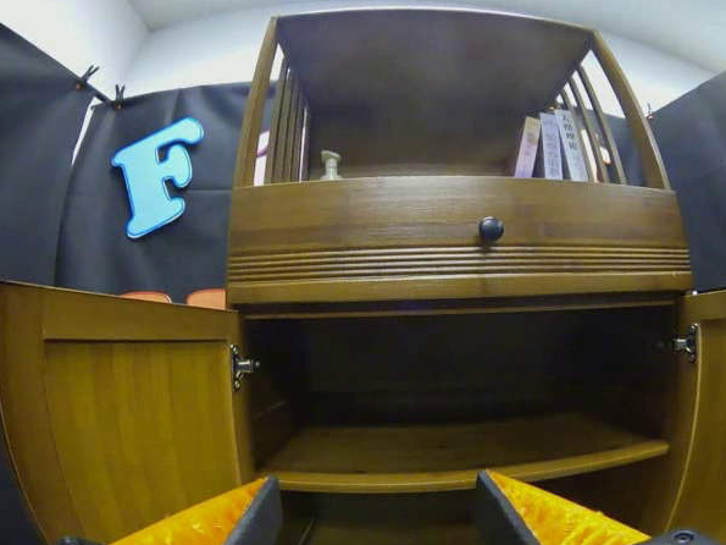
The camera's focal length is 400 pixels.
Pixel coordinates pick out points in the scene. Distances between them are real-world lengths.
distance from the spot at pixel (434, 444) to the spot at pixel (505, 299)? ~10.1 inches
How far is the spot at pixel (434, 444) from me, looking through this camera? ~18.4 inches
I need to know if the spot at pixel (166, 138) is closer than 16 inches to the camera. no
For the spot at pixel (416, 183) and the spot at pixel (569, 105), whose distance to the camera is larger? the spot at pixel (569, 105)
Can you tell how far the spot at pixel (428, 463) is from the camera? ~15.4 inches
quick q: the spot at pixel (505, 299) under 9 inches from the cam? no
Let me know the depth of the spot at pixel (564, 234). ~14.3 inches
